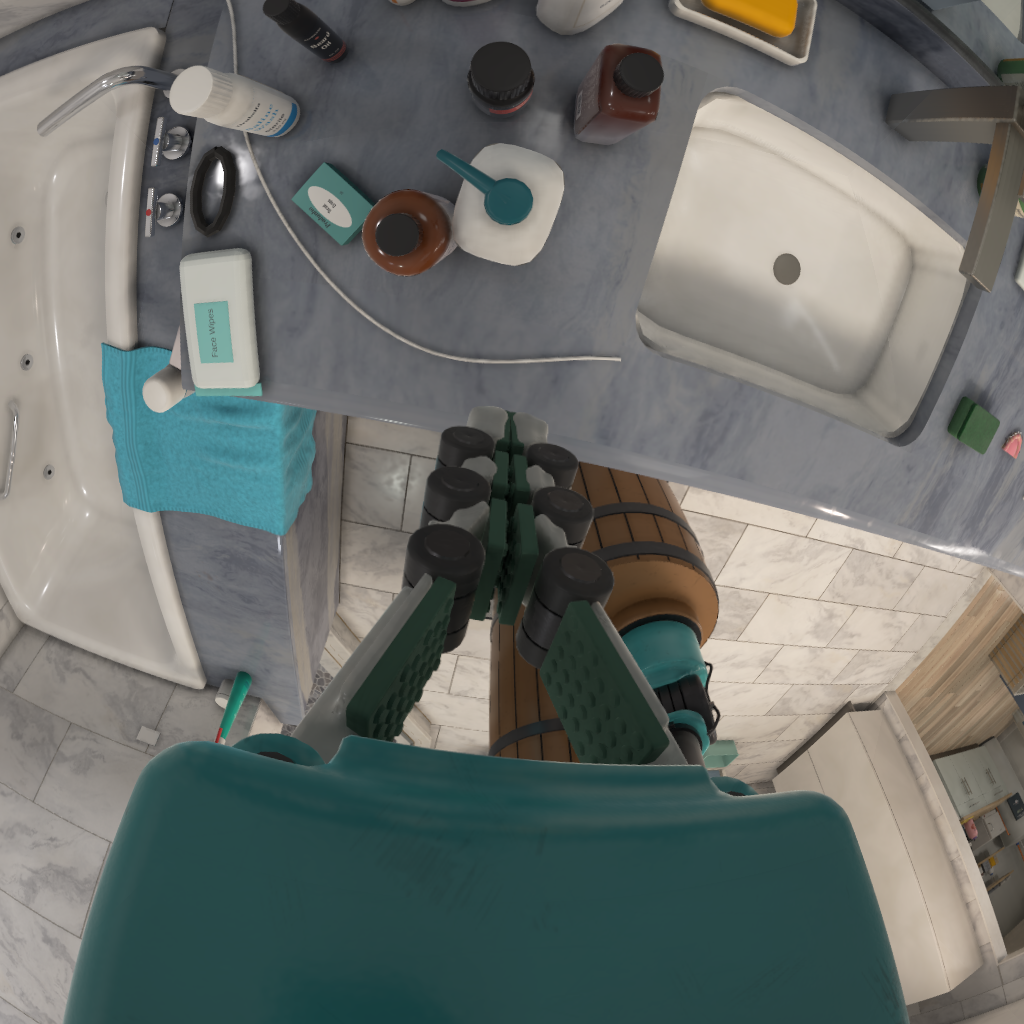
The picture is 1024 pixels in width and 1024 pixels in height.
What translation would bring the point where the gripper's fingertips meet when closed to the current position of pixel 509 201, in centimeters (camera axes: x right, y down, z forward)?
(0.2, -15.3, 8.3)

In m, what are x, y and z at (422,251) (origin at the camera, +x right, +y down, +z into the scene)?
(-0.063, -0.183, 0.313)

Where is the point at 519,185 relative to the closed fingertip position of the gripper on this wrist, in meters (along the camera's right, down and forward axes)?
(0.007, -0.161, 0.078)

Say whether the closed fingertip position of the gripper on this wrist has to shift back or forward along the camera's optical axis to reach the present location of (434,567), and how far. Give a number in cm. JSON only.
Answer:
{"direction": "back", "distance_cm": 6.3}

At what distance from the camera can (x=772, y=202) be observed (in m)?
0.524

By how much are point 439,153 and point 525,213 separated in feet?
0.198

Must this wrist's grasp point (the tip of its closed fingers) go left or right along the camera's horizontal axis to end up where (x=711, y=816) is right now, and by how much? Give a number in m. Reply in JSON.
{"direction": "right", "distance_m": 0.024}

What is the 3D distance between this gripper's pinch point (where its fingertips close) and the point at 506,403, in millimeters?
405

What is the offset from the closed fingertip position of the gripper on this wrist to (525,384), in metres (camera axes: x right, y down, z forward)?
(0.018, -0.124, 0.378)

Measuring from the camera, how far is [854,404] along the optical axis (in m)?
0.642

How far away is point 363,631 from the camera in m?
1.984

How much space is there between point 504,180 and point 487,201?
1.5 centimetres

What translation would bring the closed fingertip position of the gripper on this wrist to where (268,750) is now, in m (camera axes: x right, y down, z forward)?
(-0.026, 0.043, -0.099)

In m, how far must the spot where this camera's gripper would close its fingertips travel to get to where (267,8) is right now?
0.390

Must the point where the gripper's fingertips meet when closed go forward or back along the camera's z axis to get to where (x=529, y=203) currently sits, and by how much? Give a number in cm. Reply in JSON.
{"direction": "forward", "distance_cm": 8.4}

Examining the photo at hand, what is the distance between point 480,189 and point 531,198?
2.8 cm

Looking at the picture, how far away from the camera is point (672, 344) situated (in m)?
0.571

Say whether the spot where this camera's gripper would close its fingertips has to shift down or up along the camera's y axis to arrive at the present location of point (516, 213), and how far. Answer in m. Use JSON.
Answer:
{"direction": "up", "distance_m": 0.147}

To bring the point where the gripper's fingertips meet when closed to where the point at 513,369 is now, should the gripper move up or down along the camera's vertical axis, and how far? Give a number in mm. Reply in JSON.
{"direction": "up", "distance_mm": 138}

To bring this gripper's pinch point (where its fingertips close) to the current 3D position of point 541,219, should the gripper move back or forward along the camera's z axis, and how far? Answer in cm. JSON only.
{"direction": "forward", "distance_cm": 13.8}
